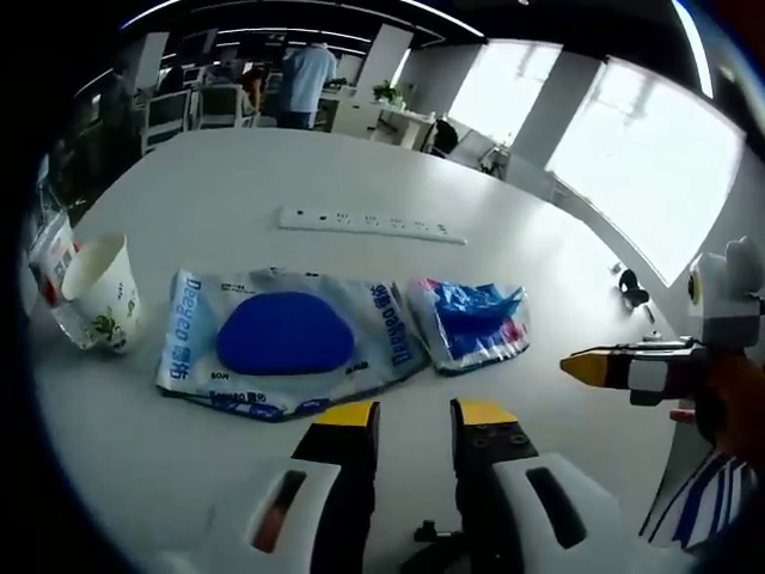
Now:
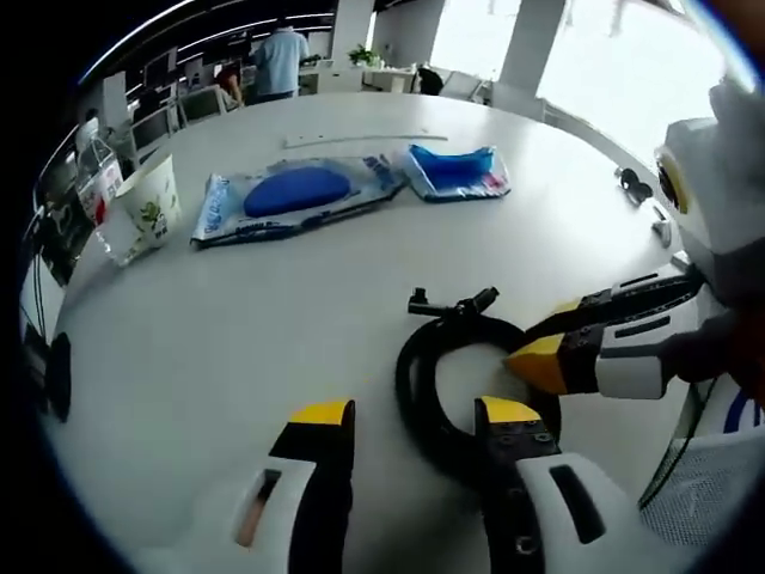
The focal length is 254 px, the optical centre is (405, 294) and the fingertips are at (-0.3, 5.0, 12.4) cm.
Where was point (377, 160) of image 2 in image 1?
[388, 297]
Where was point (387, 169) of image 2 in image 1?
[401, 322]
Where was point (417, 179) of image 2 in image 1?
[434, 340]
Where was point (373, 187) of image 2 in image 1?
[382, 353]
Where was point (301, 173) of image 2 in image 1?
[293, 304]
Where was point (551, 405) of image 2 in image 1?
out of view
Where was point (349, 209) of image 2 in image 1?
[354, 396]
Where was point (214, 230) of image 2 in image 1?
[182, 376]
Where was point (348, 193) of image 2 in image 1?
[351, 358]
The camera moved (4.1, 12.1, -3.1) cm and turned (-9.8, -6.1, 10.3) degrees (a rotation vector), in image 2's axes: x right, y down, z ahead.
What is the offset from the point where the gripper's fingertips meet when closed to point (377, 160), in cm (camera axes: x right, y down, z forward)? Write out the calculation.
In image 1: (388, 297)
Lens distortion: too large to triangulate
Depth by eye ≈ 26.8 cm
Right of the camera ≈ -3.4 cm
Down from the camera ≈ -15.8 cm
Offset = (right, down, depth) - fingertips = (-3.4, -15.8, 26.8) - (-0.3, 5.0, 12.4) = (-3.1, -20.8, 14.4) cm
Between the fingers? no
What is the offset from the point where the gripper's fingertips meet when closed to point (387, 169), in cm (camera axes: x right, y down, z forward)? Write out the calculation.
In image 1: (401, 322)
Lens distortion: too large to triangulate
Depth by eye ≈ 24.8 cm
Right of the camera ≈ -1.9 cm
Down from the camera ≈ -13.4 cm
Offset = (right, down, depth) - fingertips = (-1.9, -13.4, 24.8) - (-0.3, 5.0, 12.4) = (-1.6, -18.4, 12.4) cm
Between the fingers? no
